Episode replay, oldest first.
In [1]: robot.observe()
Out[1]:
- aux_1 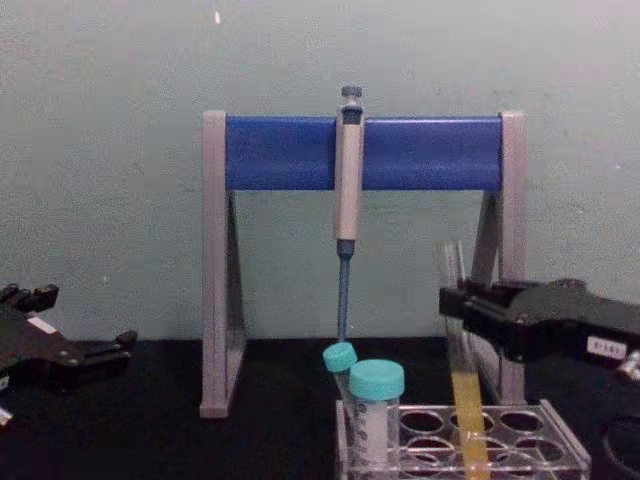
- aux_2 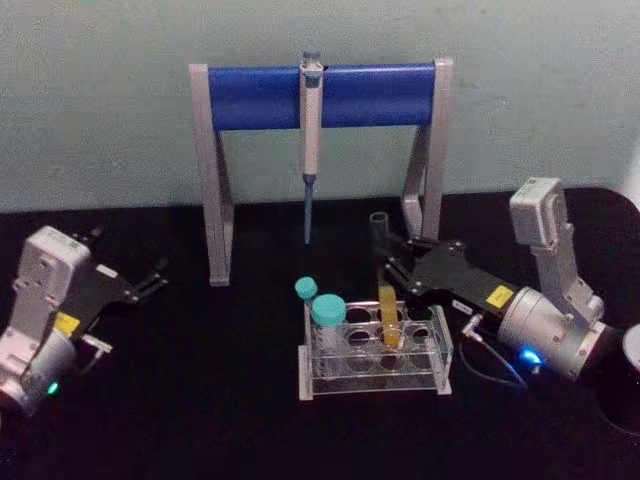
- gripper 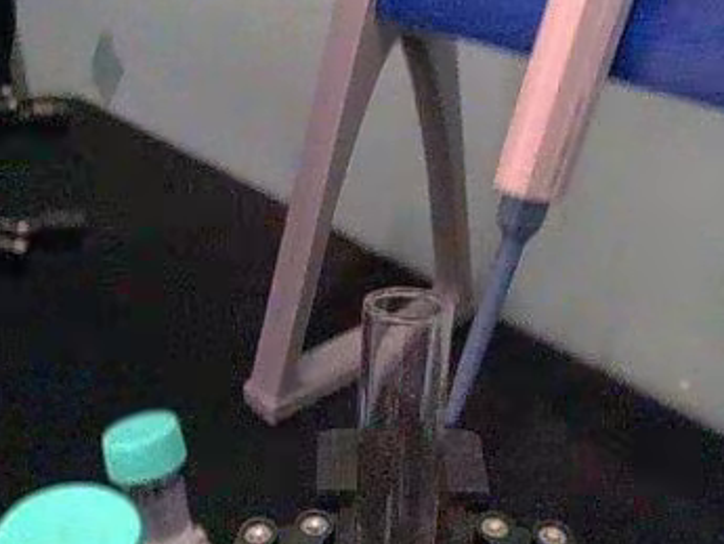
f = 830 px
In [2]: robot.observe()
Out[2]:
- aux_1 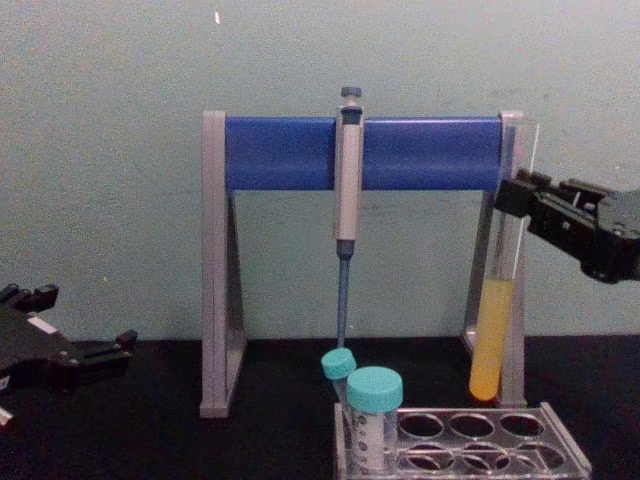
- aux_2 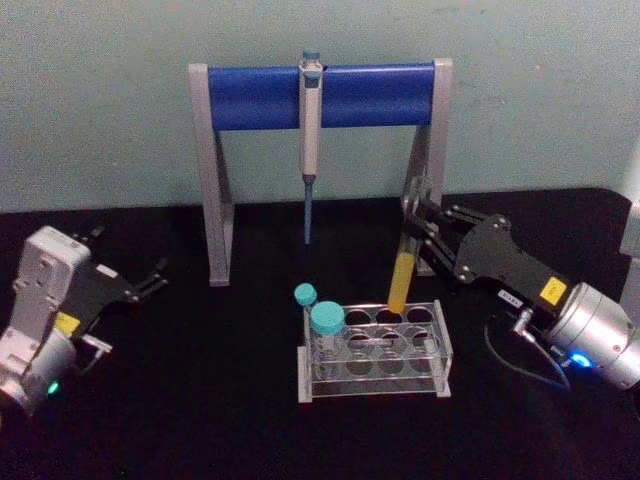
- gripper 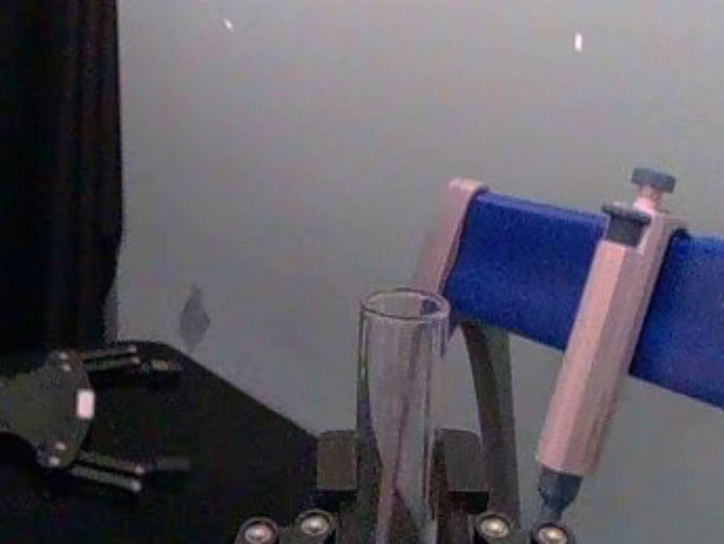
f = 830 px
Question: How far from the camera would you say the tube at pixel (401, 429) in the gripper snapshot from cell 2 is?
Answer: Somewhere near 0.147 m.

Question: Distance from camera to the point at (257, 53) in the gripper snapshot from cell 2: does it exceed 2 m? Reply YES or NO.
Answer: NO

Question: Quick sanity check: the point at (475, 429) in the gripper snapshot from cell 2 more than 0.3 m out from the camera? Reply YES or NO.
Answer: YES

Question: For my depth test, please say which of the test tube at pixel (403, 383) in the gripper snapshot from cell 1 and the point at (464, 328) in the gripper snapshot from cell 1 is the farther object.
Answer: The point at (464, 328) in the gripper snapshot from cell 1 is further.

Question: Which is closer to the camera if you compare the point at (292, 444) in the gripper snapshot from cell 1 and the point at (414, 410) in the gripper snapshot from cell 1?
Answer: Going with the point at (414, 410) in the gripper snapshot from cell 1.

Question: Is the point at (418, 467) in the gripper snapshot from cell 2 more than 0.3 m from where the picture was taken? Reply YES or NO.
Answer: NO

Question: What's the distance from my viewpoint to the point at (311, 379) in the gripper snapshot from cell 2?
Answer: Somewhere near 0.781 m.

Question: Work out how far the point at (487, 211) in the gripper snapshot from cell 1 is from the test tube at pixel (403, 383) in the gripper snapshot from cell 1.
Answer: About 0.378 m, straight-line.

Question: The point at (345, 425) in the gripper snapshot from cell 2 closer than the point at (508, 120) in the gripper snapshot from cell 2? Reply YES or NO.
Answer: NO

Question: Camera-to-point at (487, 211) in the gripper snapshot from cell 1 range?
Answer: Maybe 0.511 m.

